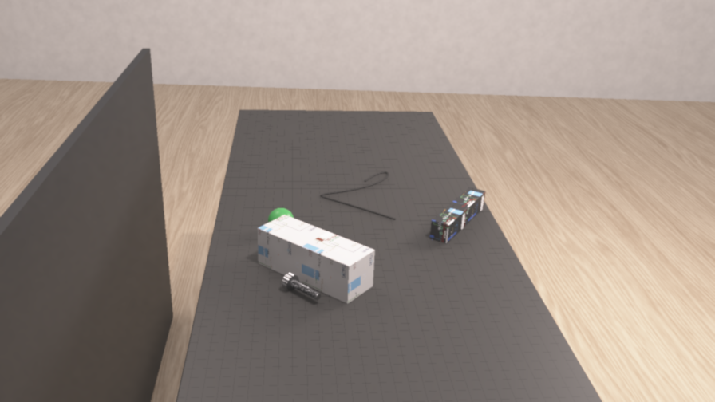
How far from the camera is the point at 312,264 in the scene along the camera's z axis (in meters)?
1.16

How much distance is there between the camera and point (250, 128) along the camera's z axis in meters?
1.89

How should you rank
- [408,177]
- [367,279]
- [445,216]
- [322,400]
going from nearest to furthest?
[322,400], [367,279], [445,216], [408,177]

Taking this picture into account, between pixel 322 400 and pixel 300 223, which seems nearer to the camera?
pixel 322 400

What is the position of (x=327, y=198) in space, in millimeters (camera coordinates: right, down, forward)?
(-64, -6, 1495)

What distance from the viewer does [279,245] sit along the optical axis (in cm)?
119.0

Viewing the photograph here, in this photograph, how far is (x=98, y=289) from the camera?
56.21 inches

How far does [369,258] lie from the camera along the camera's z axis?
1.15 metres

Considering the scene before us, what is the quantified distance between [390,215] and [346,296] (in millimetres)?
341

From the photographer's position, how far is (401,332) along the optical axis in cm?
107.1

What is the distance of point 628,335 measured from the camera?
2.33m

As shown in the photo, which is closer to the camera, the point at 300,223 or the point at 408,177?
the point at 300,223

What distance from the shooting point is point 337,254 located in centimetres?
113.6

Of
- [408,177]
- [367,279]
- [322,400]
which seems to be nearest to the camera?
[322,400]

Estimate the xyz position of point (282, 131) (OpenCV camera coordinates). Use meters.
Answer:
(-0.202, -0.187, 1.879)

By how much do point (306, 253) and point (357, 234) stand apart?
0.22 metres

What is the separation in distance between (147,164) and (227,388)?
1.10 meters

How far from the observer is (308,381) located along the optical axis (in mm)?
958

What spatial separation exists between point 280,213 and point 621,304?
1642mm

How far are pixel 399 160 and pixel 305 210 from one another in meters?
0.37

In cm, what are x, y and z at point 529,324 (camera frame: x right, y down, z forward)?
(27.1, 19.4, 110.3)

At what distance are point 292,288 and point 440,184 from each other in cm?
55.3

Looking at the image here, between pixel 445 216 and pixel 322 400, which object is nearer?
pixel 322 400
